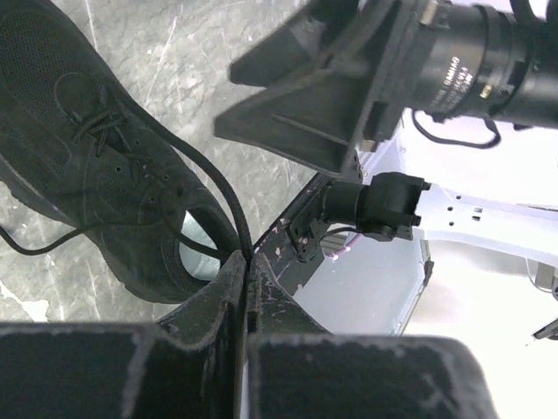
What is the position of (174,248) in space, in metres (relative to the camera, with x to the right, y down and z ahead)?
(-0.076, 0.028, 0.273)

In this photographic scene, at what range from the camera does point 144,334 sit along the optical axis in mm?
34

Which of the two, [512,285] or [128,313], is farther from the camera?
[512,285]

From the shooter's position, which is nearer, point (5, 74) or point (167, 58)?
point (5, 74)

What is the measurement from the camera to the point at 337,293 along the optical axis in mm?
661

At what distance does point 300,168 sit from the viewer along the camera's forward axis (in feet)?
1.75

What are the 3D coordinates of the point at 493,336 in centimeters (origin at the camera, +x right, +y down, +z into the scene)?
(60.7, 35.9, 107.4)

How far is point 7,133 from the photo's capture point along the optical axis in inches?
8.80

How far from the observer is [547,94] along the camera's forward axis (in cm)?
19.9

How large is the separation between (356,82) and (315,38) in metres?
0.07

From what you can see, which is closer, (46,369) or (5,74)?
(46,369)

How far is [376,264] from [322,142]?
600 mm

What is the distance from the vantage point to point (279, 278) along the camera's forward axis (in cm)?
52.2

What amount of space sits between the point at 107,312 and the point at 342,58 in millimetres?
300

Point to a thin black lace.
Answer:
[225, 185]

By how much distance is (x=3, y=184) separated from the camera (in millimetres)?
264

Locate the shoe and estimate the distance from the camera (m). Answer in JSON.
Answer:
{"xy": [63, 131], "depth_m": 0.230}

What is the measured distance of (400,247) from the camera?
0.85 m

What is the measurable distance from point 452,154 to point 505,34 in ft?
2.01
